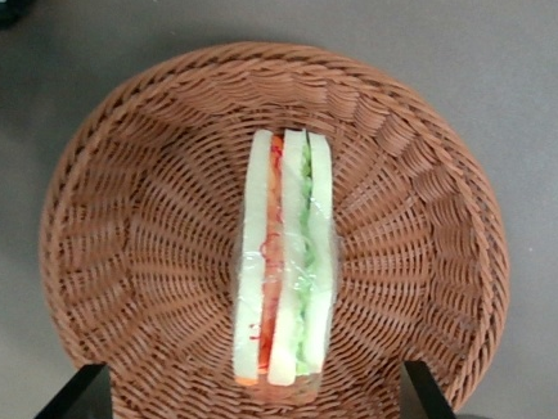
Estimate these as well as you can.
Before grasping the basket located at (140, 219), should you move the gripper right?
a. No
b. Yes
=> a.
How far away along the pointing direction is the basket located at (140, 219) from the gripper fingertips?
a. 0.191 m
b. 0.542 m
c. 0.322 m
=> a.
